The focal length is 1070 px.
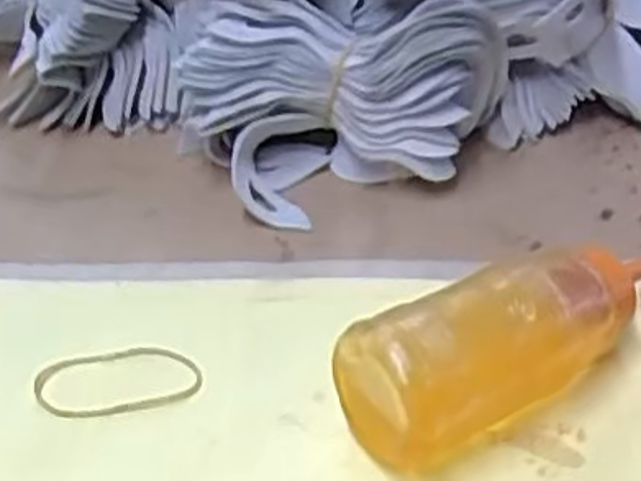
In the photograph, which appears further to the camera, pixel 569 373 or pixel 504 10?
pixel 504 10

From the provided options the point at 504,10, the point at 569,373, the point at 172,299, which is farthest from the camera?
the point at 504,10

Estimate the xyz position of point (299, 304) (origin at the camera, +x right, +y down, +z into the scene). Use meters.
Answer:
(-0.008, 0.025, 0.424)

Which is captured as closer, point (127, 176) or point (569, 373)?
point (569, 373)

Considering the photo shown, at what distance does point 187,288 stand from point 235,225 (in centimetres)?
4.0

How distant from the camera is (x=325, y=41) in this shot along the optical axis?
1.553ft

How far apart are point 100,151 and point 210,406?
170mm

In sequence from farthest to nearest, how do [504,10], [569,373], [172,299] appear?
1. [504,10]
2. [172,299]
3. [569,373]

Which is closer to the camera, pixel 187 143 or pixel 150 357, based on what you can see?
pixel 150 357

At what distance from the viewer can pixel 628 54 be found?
50.7cm

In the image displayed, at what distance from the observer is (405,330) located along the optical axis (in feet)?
1.142

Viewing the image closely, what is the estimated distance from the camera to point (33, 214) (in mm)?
468

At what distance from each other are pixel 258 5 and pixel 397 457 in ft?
0.716

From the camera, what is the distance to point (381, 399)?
0.349 metres

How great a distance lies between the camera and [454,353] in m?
0.347

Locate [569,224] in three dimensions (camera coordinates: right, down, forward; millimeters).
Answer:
(109, -7, 464)

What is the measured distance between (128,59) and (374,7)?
122 mm

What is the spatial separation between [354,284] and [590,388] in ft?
0.335

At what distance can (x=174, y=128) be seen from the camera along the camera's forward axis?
1.710ft

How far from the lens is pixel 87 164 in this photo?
49.5cm

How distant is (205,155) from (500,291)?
7.08 inches

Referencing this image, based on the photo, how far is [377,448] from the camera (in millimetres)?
355

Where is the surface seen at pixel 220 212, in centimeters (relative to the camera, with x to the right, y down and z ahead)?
(-4.4, -1.2, 46.8)
